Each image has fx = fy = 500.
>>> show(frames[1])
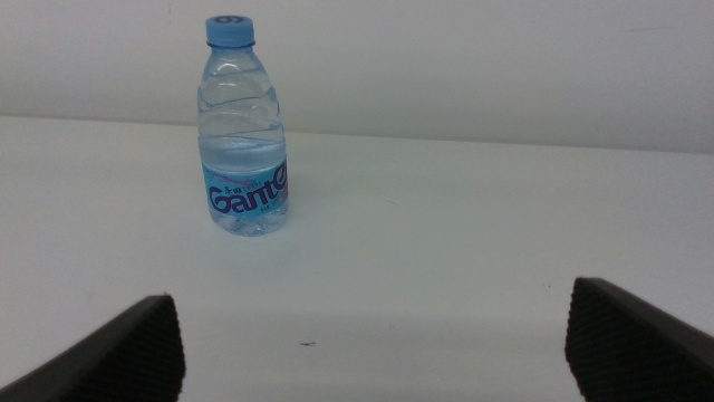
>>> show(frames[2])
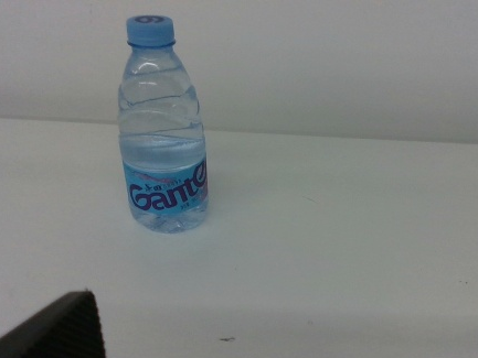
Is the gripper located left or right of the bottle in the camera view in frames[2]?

Right.

